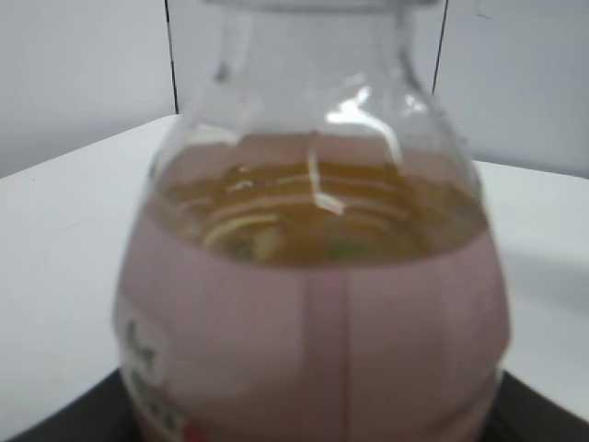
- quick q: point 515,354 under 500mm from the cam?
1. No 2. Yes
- 2
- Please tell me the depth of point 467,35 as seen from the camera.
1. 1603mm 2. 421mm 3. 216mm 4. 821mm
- 2
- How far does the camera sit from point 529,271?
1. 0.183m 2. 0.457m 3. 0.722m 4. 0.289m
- 4
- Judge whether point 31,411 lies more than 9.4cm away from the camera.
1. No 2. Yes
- 2
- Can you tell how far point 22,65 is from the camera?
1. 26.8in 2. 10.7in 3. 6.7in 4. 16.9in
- 4
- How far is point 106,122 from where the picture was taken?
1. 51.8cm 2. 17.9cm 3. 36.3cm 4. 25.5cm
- 1
